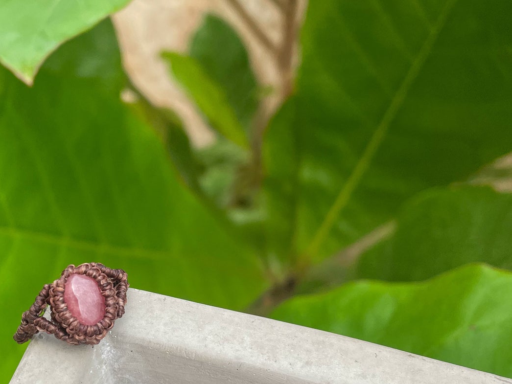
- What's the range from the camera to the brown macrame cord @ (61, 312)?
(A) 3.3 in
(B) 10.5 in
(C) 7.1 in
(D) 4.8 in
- (C) 7.1 in
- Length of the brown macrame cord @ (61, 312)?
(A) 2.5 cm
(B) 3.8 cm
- (A) 2.5 cm
